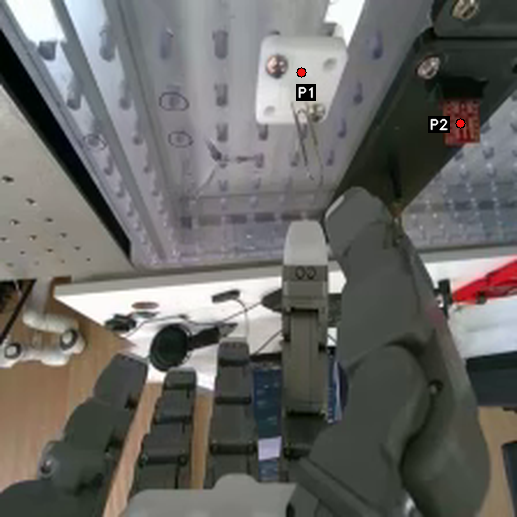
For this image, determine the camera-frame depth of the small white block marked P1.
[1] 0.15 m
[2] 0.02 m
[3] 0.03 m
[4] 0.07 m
1
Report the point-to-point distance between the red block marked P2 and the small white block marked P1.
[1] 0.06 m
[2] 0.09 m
2
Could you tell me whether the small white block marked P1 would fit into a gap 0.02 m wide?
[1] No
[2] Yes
1
